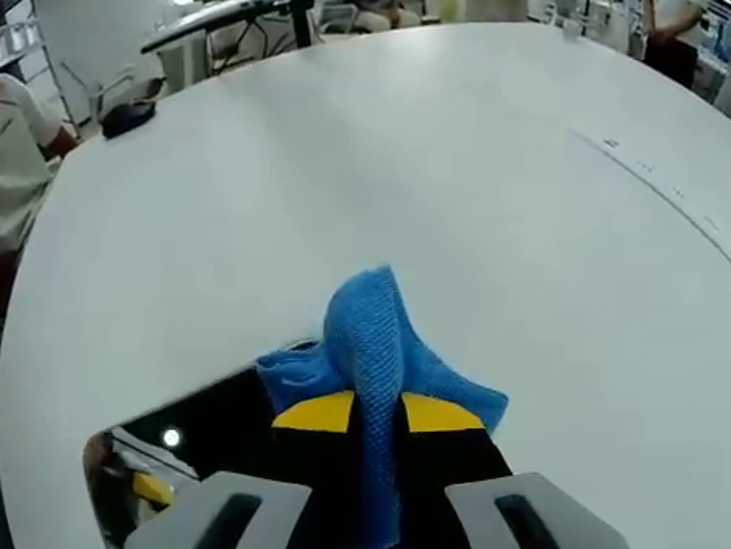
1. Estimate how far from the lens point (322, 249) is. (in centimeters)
19.2 cm
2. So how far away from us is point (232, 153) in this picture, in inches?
10.7 in
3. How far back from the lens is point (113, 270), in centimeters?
19.6 cm
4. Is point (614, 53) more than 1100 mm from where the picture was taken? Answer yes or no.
no
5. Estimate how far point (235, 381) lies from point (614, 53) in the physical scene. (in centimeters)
96.9 cm
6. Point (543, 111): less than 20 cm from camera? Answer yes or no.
no
